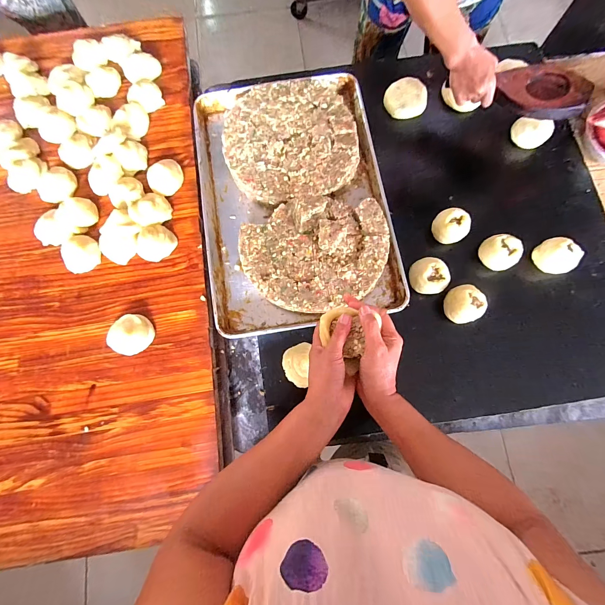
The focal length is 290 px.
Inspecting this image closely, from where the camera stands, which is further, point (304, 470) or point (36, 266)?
point (36, 266)

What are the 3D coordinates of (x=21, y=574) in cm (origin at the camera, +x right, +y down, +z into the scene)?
(-112.2, 108.3, 113.8)

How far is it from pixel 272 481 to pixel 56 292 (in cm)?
61.7

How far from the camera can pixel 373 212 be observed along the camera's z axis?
60.9cm

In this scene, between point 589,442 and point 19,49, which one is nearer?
point 19,49

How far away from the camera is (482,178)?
2.510 feet

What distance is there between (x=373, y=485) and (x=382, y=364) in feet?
0.43

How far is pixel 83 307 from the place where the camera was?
0.60m

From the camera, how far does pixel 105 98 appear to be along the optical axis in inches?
27.84

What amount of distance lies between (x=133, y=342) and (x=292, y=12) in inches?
82.77

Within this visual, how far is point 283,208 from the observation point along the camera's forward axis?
0.62m

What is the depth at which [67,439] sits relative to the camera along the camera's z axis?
54.6cm

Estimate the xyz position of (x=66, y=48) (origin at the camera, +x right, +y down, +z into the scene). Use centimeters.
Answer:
(-62.9, -67.7, 76.1)

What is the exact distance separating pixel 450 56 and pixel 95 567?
6.808ft

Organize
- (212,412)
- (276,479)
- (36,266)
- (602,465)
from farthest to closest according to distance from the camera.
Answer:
1. (602,465)
2. (36,266)
3. (212,412)
4. (276,479)

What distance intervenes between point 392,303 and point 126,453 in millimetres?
611

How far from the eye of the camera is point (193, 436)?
547mm

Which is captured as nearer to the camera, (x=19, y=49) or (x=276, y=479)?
(x=276, y=479)

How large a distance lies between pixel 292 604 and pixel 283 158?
691 millimetres

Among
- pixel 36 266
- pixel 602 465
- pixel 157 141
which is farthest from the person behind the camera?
pixel 602 465

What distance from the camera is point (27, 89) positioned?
0.71 m

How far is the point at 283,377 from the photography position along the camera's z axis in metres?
0.60

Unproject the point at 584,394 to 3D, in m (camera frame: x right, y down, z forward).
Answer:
(0.604, 0.198, 0.612)
